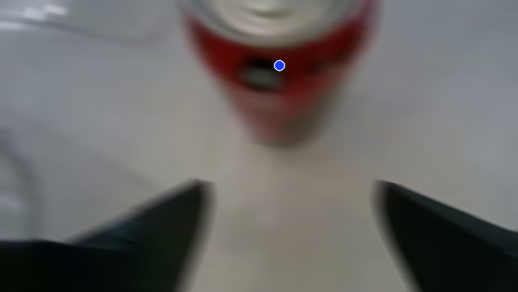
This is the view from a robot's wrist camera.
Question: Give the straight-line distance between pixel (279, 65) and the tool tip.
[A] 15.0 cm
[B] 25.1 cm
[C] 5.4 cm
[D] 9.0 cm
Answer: [C]

